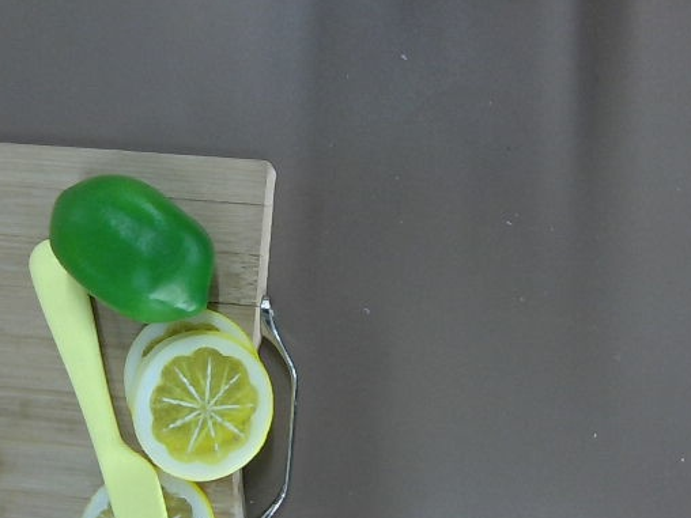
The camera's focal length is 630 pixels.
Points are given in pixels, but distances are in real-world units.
Measure the point at (355, 418) to the point at (569, 144), straight line.
Roughly 160 mm

Measure the point at (415, 484) to the point at (388, 312), straight line.
Roughly 79 mm

Measure the point at (8, 435) to the point at (420, 511), straight line.
Roughly 186 mm

